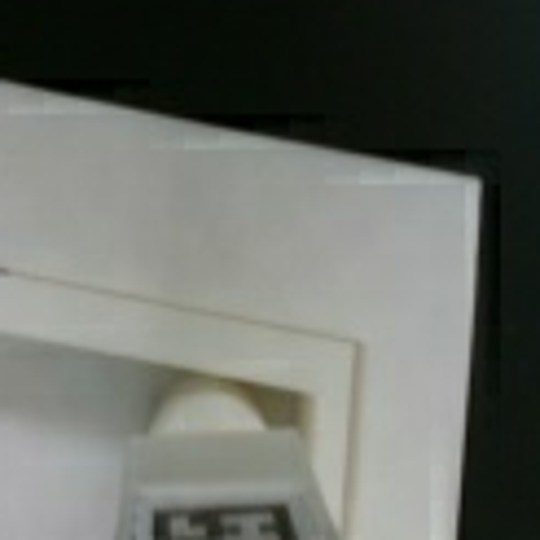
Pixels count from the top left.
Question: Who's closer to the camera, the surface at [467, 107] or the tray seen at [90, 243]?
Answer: Looks like the tray seen at [90, 243].

